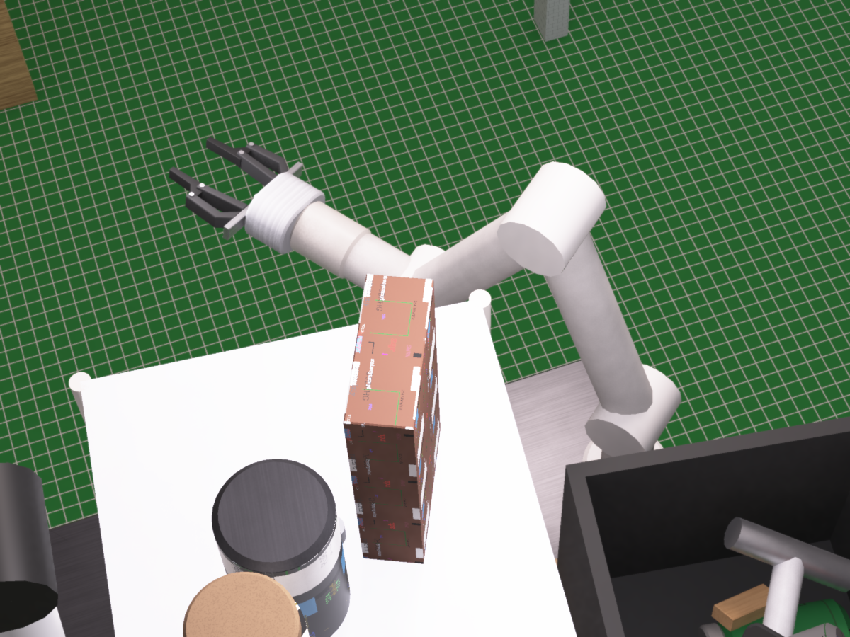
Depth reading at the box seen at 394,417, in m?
0.89
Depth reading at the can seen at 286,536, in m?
0.91
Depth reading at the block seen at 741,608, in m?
1.44
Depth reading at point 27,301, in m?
2.84
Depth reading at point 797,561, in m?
1.41
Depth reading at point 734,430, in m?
2.68
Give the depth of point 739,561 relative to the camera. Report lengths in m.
1.55
